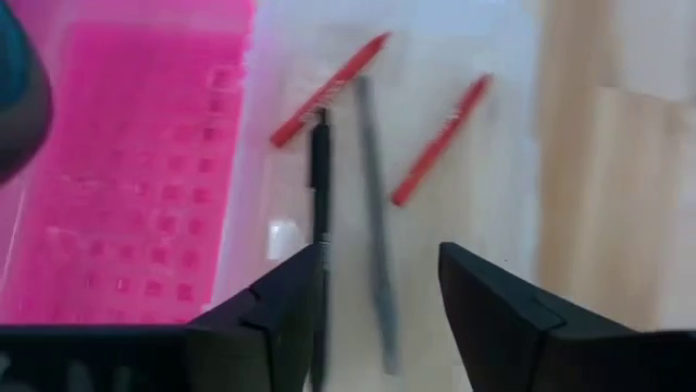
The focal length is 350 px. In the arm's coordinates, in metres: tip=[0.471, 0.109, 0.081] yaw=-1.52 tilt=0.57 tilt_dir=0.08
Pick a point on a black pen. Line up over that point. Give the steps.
Black pen: pixel (320, 148)
Spot straight below the gripper: (373, 268)
Offset right in the picture ≈ -0.028 m
Offset up in the picture ≈ 0.061 m
Picture right, in the arm's axes = (cos(yaw), sin(yaw)) = (cos(-1.52), sin(-1.52)) = (0.051, -0.999)
Picture up, in the arm's axes = (-sin(yaw), cos(yaw)) = (0.999, 0.051)
Move = offset right × picture right + offset up × picture up = -0.028 × (0.051, -0.999) + 0.061 × (0.999, 0.051) = (0.060, 0.031) m
Goal = tip + move = (0.471, 0.109) + (0.060, 0.031) = (0.531, 0.140) m
Distance to move = √(0.060² + 0.031²) = 0.068 m
Lined up before the move (within 0.02 m)? 0.068 ≥ 0.02, so no
